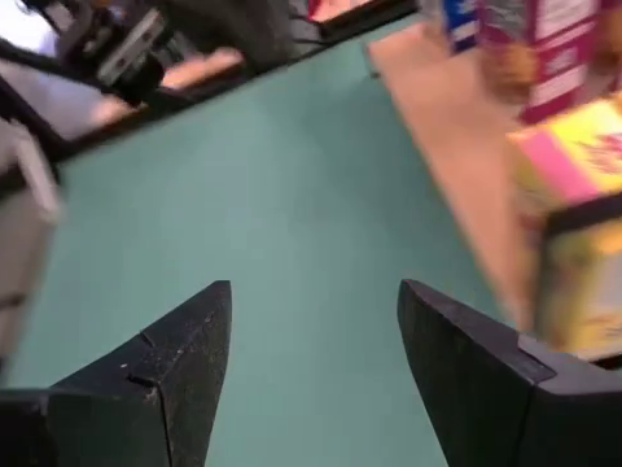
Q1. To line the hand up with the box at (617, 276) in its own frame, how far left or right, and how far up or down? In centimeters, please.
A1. Move the gripper 13.6 centimeters right and 2.9 centimeters down.

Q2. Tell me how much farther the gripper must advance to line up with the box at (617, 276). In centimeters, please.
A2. 7.0 centimeters.

